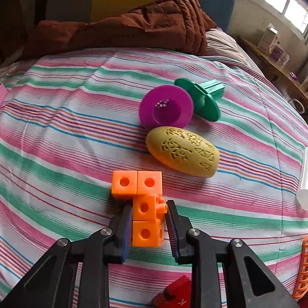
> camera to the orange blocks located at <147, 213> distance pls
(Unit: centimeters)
about 10.4 cm
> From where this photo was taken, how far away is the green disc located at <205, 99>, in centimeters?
about 16.2 cm
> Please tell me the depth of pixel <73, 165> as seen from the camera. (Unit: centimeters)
about 13.1 cm
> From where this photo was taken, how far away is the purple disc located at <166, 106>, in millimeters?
about 149 mm
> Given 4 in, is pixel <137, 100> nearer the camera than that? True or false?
false
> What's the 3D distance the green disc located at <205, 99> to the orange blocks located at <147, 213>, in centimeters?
about 14.3 cm
